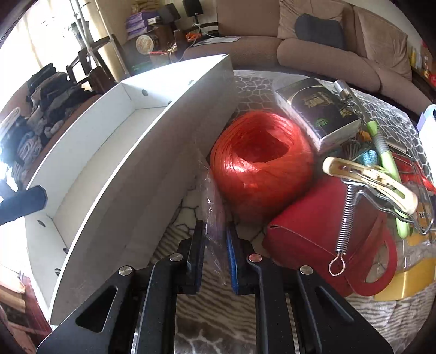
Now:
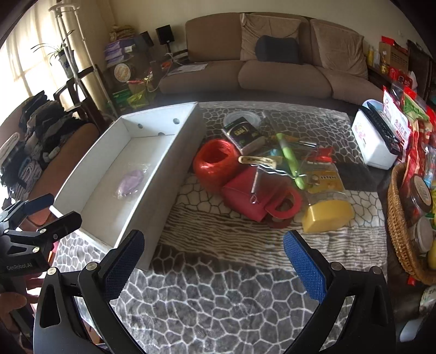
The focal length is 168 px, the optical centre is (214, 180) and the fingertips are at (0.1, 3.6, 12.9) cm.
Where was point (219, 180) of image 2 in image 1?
[265, 206]
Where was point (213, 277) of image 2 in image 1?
out of view
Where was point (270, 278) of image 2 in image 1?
out of view
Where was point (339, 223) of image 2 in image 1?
out of view
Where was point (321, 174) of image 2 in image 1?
[419, 209]
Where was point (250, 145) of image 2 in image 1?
[337, 133]
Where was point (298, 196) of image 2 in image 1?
[394, 253]
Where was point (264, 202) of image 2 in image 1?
[349, 267]
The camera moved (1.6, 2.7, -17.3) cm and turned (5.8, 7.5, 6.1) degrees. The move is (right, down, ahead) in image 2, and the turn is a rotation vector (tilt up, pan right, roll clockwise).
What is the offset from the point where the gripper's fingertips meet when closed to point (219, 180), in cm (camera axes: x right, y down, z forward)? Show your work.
In image 1: (265, 206)
Lens distortion: small
Corrected for the turn = (265, 206) rotated by (-5.8, -7.5, -6.1) degrees = (246, 218)
Shift in y = 218 - 180 = 38 px
Pixels from centre = 218 - 180 = 38 px
Depth = (focal length · move down - pixels from centre · move ahead) / shift = (168 · 2.7 - 38 · (-17.3)) / 38 = (453.6 - (-657.4)) / 38 = 1111 / 38 = 29.2 cm
Right of the camera = (x - centre x) · depth / focal length = (219 - 214) · 29.2 / 168 = 0.9 cm
Down from the camera = (y - centre y) · depth / focal length = (180 - 180) · 29.2 / 168 = 0.0 cm
Offset = (right, down, depth) - fingertips = (0.9, 0.0, 29.2) - (0.1, 3.6, 12.9) = (0.8, -3.6, 16.3) cm
Between the fingers? no
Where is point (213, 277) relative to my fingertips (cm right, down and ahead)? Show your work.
In image 1: out of view, so can't triangulate
Depth ≈ 24.7 cm
Right of the camera ≈ -0.1 cm
Down from the camera ≈ 16.2 cm
Offset = (right, down, depth) - fingertips = (-0.1, 16.2, 24.7) - (0.1, 3.6, 12.9) = (-0.2, 12.6, 11.8) cm
Between the fingers? no
